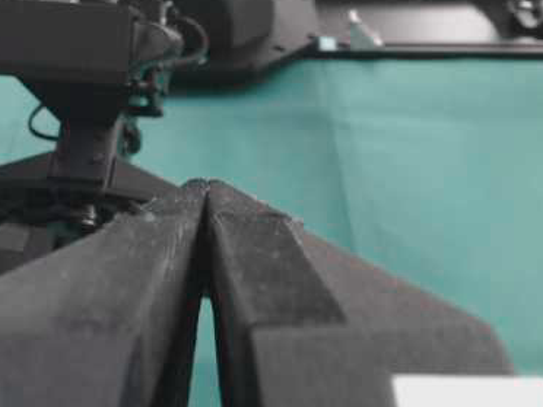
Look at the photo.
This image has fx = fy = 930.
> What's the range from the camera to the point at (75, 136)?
Somewhere near 42.6 centimetres.
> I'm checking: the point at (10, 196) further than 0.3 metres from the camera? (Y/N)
Y
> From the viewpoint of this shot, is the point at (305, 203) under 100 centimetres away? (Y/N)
Y
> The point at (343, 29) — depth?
Estimated at 82.3 centimetres.
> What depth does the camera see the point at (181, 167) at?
The depth is 65.4 centimetres.
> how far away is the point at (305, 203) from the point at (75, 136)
Around 23.0 centimetres, point to point.
